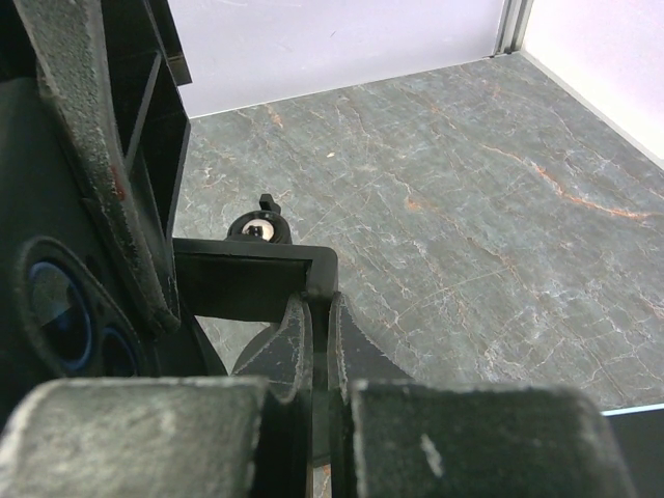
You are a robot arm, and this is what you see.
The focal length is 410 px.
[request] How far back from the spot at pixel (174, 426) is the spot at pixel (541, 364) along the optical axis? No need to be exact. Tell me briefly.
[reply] Looks like 269 millimeters.
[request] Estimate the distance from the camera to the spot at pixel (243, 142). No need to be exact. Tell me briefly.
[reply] Maybe 519 millimeters.
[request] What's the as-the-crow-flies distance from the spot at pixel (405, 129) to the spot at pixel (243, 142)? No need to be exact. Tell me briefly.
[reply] About 206 millimeters.
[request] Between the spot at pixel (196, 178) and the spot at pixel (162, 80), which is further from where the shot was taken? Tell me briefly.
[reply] It would be the spot at pixel (196, 178).
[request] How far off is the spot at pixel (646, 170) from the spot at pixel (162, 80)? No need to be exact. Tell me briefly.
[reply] Around 488 millimeters, point to point.
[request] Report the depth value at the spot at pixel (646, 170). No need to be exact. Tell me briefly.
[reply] 422 millimeters or so.
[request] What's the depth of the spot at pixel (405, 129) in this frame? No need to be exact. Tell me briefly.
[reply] About 507 millimeters.
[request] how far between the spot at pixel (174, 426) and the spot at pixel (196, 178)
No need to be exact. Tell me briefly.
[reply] I get 480 millimeters.
